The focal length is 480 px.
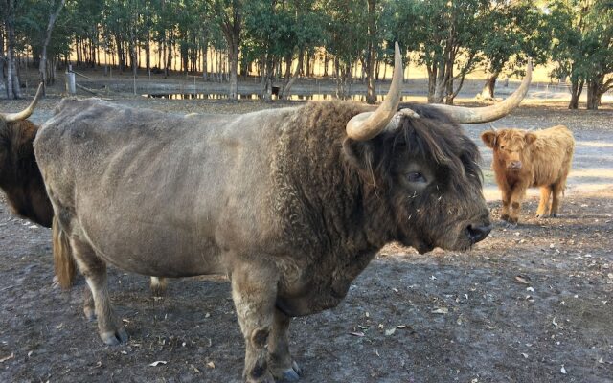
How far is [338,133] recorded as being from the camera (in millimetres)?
3318

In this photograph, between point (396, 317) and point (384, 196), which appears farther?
point (396, 317)

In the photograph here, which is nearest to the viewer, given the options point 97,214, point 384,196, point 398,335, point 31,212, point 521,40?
point 384,196

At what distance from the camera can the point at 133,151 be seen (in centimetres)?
389

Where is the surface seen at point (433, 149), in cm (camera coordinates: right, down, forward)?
(79, -26, 301)

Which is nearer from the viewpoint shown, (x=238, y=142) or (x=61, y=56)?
(x=238, y=142)

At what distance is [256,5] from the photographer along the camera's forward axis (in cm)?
2614

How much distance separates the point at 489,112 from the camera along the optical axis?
3.29 m

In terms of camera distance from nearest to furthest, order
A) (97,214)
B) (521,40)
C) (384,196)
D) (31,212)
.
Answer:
(384,196)
(97,214)
(31,212)
(521,40)

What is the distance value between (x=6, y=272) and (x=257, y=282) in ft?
13.5

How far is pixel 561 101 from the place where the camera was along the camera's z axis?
38594 millimetres

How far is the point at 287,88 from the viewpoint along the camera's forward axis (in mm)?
32281

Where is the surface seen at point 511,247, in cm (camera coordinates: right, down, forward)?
(304, 83, 717)

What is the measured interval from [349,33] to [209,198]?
2889cm

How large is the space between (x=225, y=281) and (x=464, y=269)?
3.05 metres

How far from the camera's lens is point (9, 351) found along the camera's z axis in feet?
13.9

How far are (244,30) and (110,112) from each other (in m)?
28.3

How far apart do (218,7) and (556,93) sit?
35.8 m

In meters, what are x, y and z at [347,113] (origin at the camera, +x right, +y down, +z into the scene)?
(0.29, -0.55, 3.41)

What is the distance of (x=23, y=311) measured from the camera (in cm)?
495

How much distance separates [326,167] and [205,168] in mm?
920

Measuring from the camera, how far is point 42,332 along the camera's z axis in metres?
4.58

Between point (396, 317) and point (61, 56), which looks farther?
point (61, 56)
